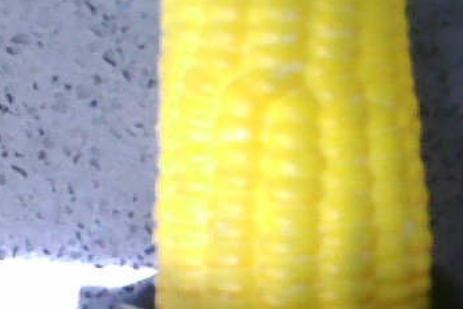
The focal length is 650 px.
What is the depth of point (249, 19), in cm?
9.4
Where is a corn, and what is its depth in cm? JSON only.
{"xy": [296, 239], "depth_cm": 8.7}
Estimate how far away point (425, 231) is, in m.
0.099
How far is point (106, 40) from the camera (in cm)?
14.0
